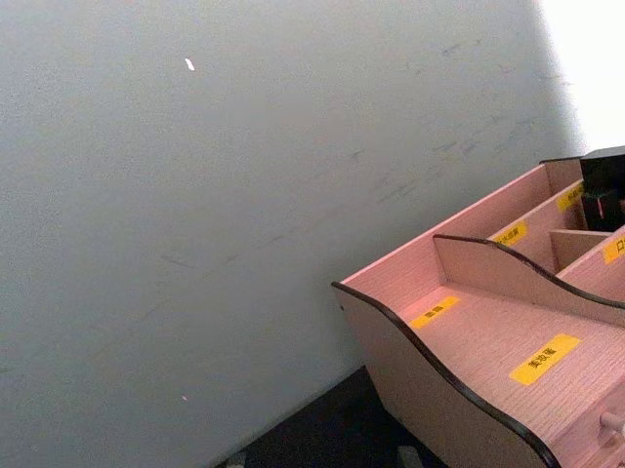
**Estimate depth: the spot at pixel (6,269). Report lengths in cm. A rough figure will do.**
~35 cm

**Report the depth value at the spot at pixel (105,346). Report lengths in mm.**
~386 mm

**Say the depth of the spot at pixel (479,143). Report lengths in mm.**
~518 mm

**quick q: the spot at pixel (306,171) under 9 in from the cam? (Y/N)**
N

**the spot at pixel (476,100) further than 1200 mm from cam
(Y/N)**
N

